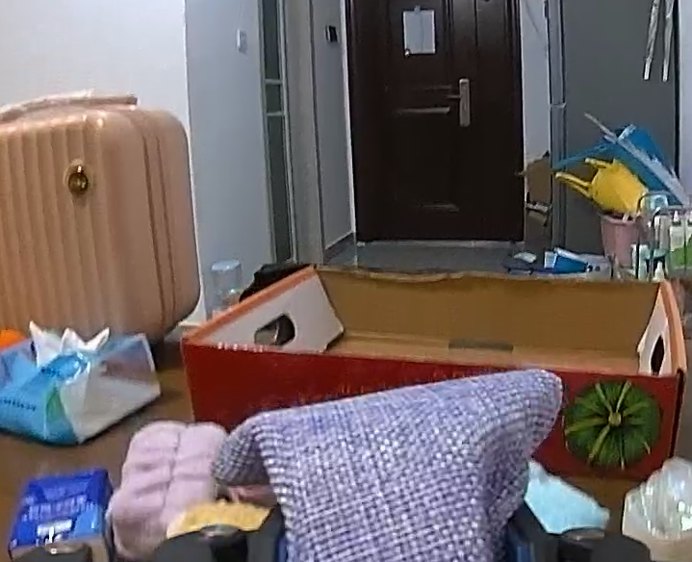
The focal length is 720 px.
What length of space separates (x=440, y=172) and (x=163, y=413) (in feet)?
14.485

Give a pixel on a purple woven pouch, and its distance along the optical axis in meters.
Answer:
(401,505), 0.105 meters

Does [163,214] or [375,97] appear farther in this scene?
[375,97]

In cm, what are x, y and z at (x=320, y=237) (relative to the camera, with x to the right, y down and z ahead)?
(-15.4, -25.7, 421.5)

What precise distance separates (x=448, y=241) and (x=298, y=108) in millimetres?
1468

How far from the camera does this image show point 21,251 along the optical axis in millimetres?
630

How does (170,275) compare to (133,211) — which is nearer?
(133,211)

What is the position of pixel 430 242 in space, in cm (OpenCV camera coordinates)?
(57.7, -26.2, 489.8)

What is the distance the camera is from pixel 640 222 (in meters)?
2.137

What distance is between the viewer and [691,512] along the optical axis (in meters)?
0.271

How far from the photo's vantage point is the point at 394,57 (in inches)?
184.69

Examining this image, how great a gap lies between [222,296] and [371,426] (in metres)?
3.056

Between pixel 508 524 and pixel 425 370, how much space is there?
12.17 inches

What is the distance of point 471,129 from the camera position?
4.677 metres

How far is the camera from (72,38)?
2.886m

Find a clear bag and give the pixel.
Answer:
(684, 499)

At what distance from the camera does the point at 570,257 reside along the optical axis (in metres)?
2.875

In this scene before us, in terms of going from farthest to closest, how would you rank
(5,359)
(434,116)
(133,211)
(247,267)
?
(434,116) → (247,267) → (133,211) → (5,359)

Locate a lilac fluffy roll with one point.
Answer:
(166,484)

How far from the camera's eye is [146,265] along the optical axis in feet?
2.089

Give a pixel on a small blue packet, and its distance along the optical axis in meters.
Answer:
[60,508], 0.352 meters

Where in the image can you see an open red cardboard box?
(435,368)
